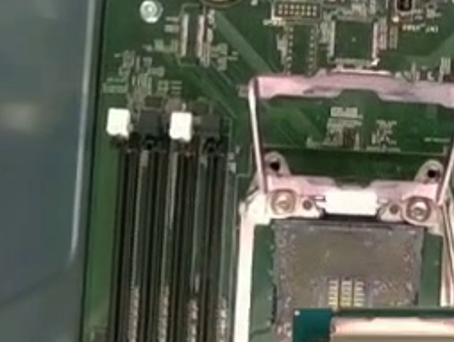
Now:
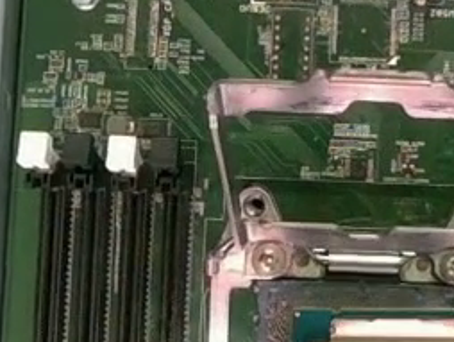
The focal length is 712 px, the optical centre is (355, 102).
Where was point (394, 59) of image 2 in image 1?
[375, 61]
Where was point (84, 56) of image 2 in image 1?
[149, 55]
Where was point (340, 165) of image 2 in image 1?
[335, 137]
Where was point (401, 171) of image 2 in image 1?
[379, 142]
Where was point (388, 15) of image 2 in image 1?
[372, 28]
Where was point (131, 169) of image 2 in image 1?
[187, 137]
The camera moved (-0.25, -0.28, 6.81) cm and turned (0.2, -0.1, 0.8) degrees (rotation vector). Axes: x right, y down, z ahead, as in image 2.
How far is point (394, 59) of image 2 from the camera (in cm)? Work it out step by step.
Same point in image 1: (375, 61)
Lens distortion: small
With the camera's turn undone = (375, 61) rotated by (-0.2, 0.1, -0.8) degrees = (376, 63)
Disparity in x = 376 - 394 = -18 px
Pixels from centre = 376 - 355 = 21 px
Depth = (focal length * move right - pixels from centre * move ahead) / disparity = (712 * (-0.25) - 21 * 6.81) / (-18) = (-178 - 143.01) / (-18) = -321.01 / (-18) = 17.8 cm
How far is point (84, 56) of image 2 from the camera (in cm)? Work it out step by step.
Same point in image 1: (149, 55)
Lens distortion: small
With the camera's turn undone = (149, 55) rotated by (-0.2, 0.1, -0.8) degrees = (150, 60)
Disparity in x = 150 - 84 = 66 px
Pixels from centre = 150 - 355 = -205 px
Depth = (focal length * move right - pixels from centre * move ahead) / disparity = (712 * (-0.25) - (-205) * 6.81) / 66 = (-178 - (-1396.05)) / 66 = 1218.05 / 66 = 18.5 cm
